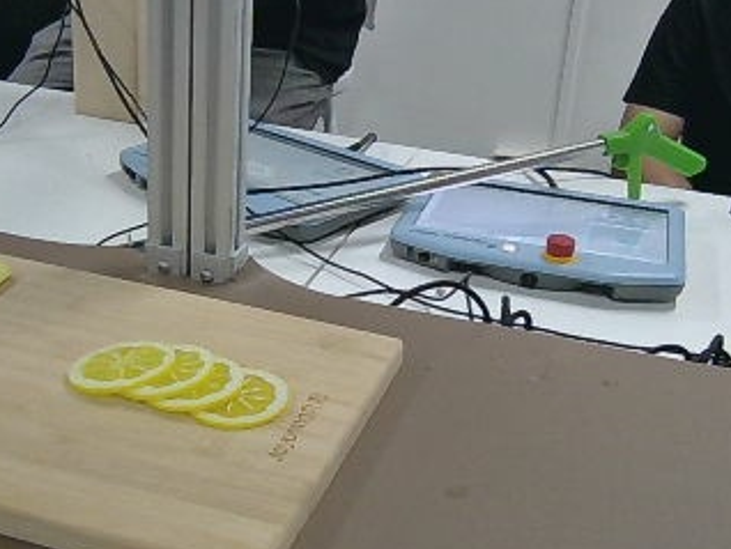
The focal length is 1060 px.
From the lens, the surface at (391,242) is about 1.1 meters away.
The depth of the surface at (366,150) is 1.3 meters.
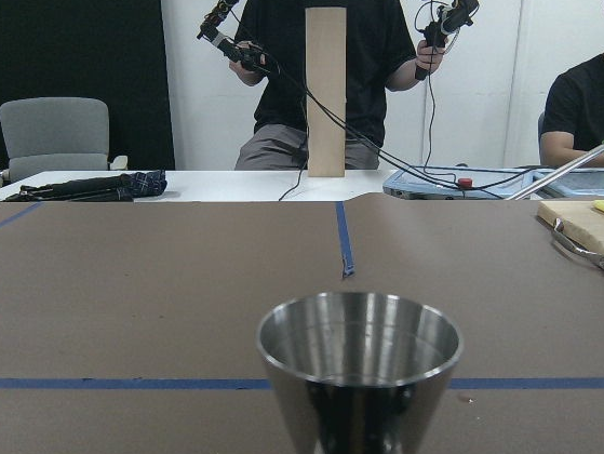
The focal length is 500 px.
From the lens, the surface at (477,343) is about 0.3 meters away.
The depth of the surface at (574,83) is 1.6 meters.
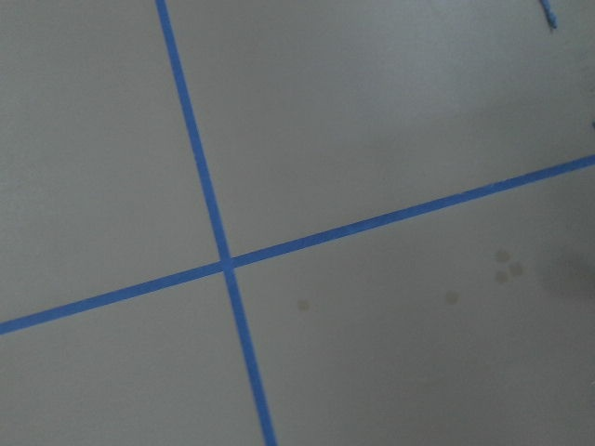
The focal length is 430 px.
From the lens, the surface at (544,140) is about 0.4 meters away.
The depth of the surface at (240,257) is 0.4 meters.
